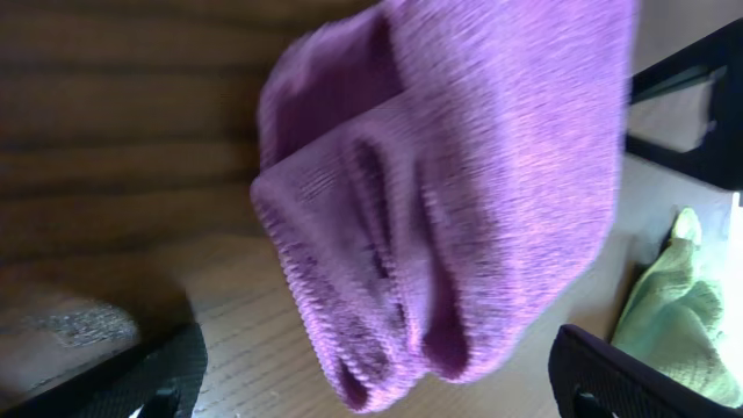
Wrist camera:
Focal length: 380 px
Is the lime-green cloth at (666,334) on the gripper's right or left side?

right

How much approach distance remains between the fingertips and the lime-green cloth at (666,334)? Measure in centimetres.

15.2

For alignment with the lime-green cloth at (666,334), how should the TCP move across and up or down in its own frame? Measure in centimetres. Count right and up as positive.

(23.3, -14.8)

